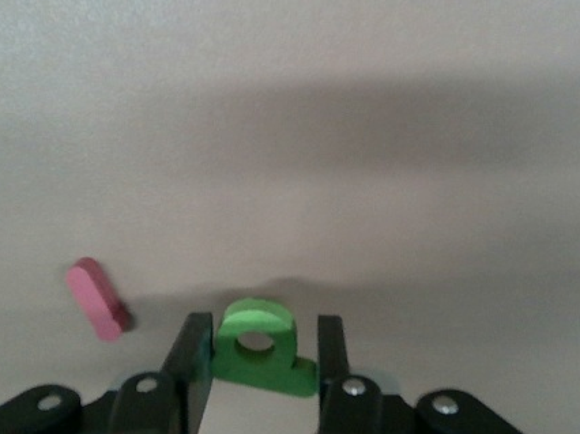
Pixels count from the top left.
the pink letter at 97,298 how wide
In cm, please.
Roughly 1.2 cm
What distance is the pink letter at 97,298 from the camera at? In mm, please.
Roughly 173 mm
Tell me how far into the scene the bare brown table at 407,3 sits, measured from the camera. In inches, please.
Roughly 6.4 in
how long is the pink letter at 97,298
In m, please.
Roughly 0.028 m
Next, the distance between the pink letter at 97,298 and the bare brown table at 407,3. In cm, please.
Roughly 13.8 cm
